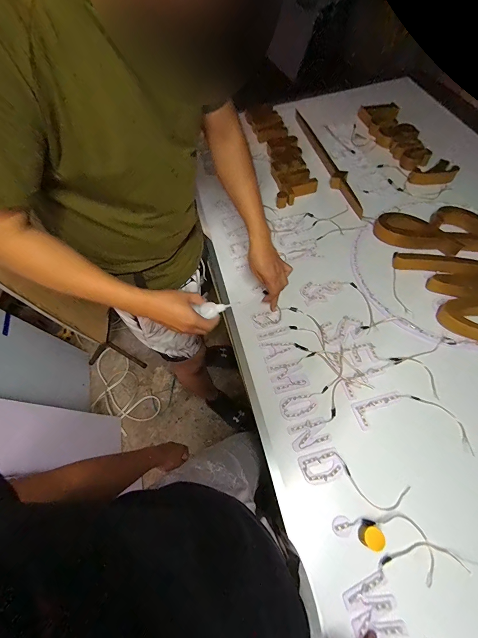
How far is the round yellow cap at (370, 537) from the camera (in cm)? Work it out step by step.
Endpoints: (373, 524), (373, 552)
Real span ≈ 4.7 cm
Apparent span = 552 - 524 = 28 px
Focal length ≈ 300 px
Depth = focal length * real span / apparent span = 300 * 4.7 / 28 = 50.4 cm
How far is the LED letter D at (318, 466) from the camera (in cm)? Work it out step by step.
Endpoints: (302, 473), (343, 461)
Real span ≈ 8.4 cm
Apparent span = sqrt((343 - 302)^2 + (473 - 461)^2) = 43 px
Depth = focal length * real span / apparent span = 300 * 8.4 / 43 = 58.6 cm
